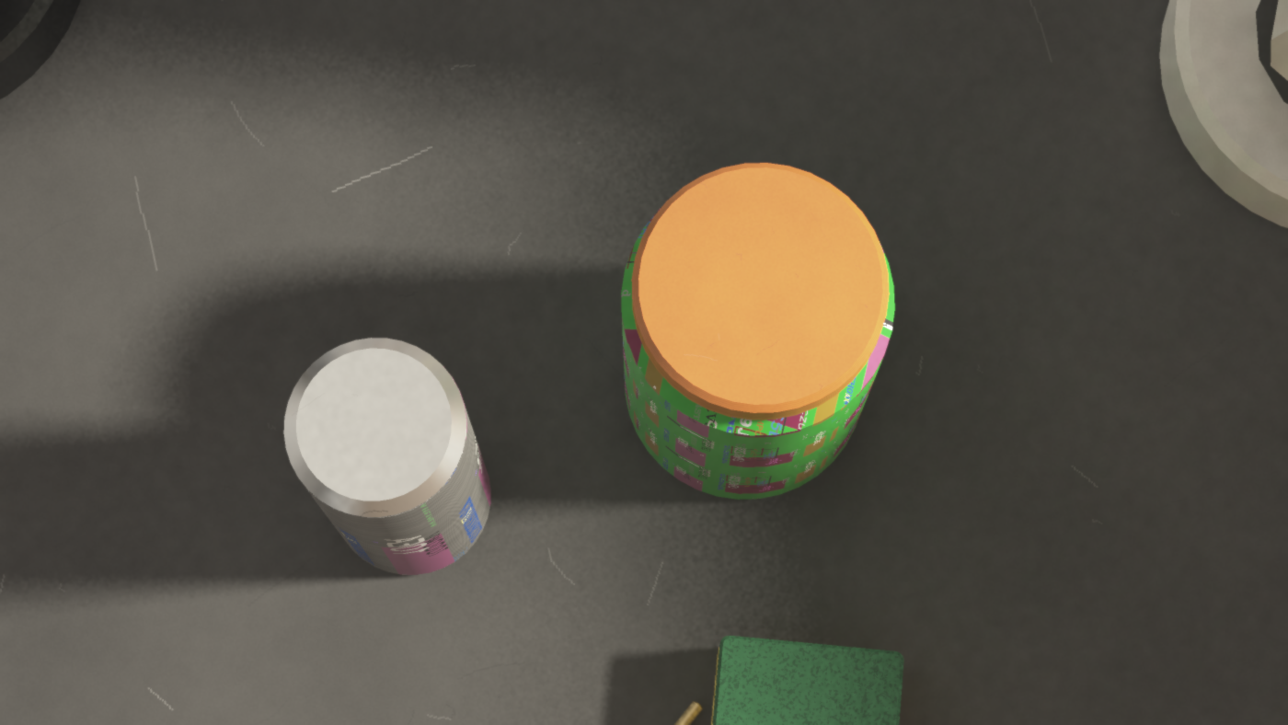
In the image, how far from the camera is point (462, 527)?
0.871m

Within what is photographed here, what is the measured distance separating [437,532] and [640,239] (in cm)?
11.4

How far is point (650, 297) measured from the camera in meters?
0.789

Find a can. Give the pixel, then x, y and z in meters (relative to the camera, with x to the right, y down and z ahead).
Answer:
(389, 454), at (-0.073, 0.027, 0.789)

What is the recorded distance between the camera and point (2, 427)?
92.7 cm

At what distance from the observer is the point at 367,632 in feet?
2.995

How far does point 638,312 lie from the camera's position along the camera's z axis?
0.789 meters

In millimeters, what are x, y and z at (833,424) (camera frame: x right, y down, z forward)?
(57, 19, 825)

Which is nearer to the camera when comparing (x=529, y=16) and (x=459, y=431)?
(x=459, y=431)

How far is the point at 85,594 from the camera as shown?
36.05 inches

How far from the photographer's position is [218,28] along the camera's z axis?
0.957 meters

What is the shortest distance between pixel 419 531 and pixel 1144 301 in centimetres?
27.1

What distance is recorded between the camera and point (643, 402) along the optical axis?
0.848 m

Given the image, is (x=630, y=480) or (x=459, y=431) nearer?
(x=459, y=431)

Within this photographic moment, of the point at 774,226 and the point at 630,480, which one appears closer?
the point at 774,226

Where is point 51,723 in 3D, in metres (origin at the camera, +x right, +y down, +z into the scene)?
(-0.196, 0.119, 0.907)

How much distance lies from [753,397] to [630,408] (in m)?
0.126

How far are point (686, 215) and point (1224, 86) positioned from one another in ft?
0.734
